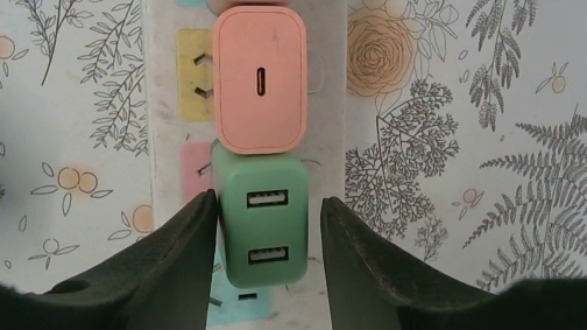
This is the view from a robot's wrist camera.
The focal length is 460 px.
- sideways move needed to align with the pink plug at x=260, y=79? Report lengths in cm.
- left 0.2cm
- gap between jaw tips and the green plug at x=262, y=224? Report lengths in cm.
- 1.3cm
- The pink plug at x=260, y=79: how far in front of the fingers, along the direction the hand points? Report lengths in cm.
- 1.9cm
